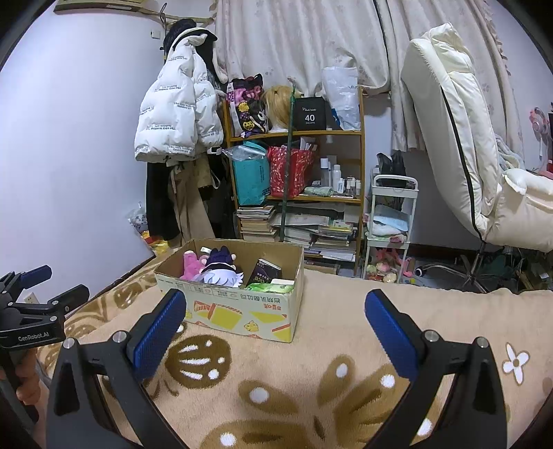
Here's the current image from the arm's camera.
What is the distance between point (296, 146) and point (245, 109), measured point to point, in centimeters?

32 cm.

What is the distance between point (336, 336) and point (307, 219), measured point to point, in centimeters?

83 cm.

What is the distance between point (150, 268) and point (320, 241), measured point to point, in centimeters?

85 cm.

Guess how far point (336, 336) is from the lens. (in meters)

0.32 m.

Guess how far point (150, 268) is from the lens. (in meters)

0.57 m.

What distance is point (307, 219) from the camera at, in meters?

1.11 m.

